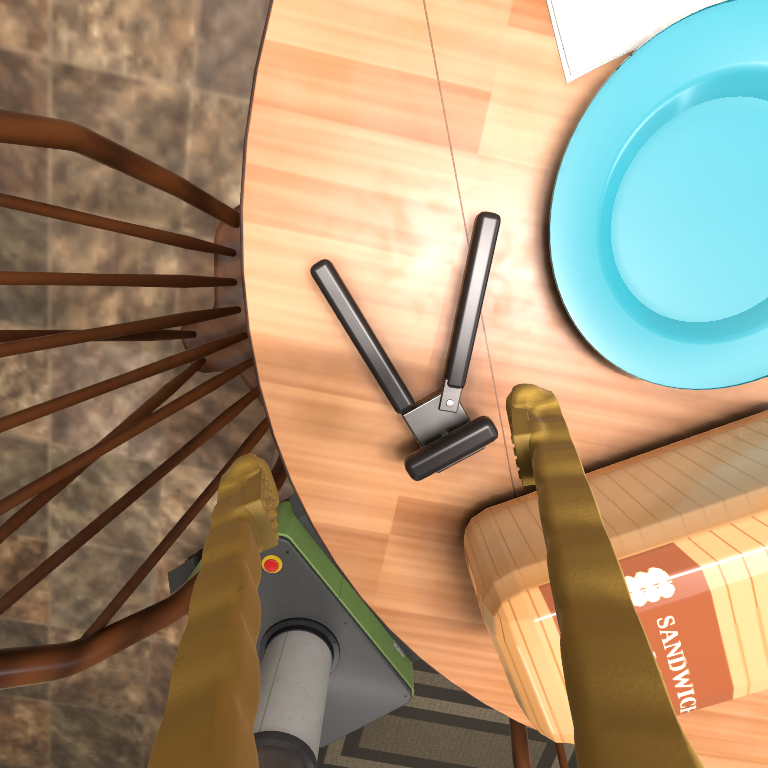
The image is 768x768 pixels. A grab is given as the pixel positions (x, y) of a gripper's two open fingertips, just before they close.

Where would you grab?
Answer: [[395, 460], [499, 418]]

